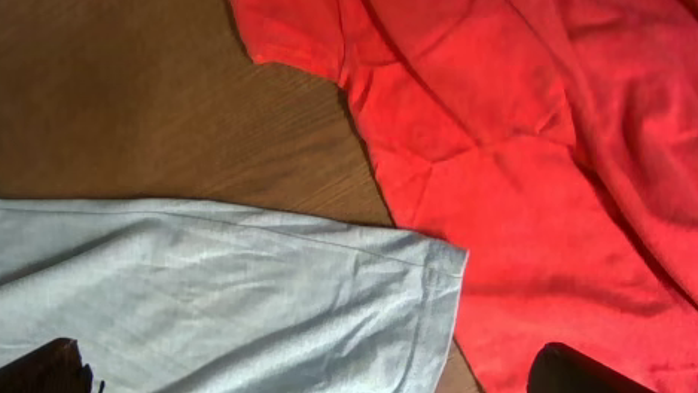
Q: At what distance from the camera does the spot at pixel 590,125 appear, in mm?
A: About 299 mm.
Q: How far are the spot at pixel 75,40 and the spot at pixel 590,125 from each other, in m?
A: approx 0.330 m
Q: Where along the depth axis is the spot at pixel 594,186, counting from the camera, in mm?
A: Close to 305 mm.
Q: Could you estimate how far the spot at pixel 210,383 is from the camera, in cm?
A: That's 30.9 cm.
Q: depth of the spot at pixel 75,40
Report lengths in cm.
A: The camera is 30.3 cm from the spot at pixel 75,40.
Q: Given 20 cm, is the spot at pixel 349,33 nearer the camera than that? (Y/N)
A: N
